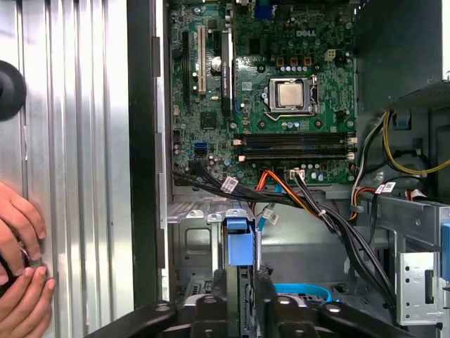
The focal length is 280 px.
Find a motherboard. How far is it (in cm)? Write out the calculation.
Pixel: (263, 98)
Edge pixels: (171, 94), (353, 93)
Size in the image = √((353 - 171)² + (94 - 93)²) = 182 px
True size ≈ 24.4 cm
Depth = focal length · true size / size in the image = 280 · 24.4 / 182 = 37.5 cm
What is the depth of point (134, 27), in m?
0.213
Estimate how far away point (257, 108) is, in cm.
37.2
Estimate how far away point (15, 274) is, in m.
0.350
